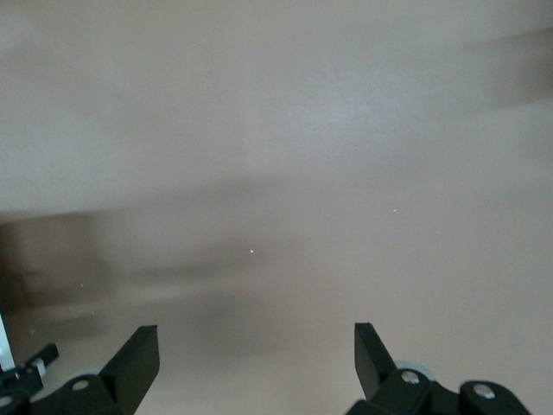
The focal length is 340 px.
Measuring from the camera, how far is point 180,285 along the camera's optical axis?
579mm

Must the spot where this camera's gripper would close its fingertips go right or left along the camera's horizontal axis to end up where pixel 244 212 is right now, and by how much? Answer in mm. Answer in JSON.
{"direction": "left", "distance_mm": 46}

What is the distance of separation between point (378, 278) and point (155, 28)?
53.4 cm

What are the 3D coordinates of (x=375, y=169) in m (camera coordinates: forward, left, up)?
(0.531, -0.154, 0.063)

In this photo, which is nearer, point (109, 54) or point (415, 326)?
point (109, 54)

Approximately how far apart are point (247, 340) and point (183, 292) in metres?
0.141

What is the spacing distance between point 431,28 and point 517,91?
16.1cm

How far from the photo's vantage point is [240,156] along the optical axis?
21.09 inches

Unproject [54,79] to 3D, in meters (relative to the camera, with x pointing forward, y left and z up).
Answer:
(0.526, 0.355, 0.206)

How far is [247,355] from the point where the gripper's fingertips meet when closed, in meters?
0.482

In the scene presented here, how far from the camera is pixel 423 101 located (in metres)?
0.510

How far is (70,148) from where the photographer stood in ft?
1.786

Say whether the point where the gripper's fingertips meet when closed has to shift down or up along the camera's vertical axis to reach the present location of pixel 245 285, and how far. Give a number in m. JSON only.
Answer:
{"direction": "down", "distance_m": 0.072}

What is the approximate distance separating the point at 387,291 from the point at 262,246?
22.6 cm

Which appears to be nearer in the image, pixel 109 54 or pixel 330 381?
pixel 109 54

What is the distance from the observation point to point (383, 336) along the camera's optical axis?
582mm

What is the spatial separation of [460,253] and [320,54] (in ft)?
1.287

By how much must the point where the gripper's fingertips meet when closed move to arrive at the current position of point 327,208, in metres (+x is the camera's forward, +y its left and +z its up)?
(0.381, -0.091, 0.060)

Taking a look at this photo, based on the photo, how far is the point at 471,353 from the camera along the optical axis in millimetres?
580

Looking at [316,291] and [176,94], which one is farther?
[316,291]

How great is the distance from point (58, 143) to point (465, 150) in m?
0.654

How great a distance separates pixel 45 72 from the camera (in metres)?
0.524

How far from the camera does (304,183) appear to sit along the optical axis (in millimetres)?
540

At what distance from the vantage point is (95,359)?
0.613 m

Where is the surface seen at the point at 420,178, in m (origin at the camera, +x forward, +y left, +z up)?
(0.531, -0.226, 0.048)
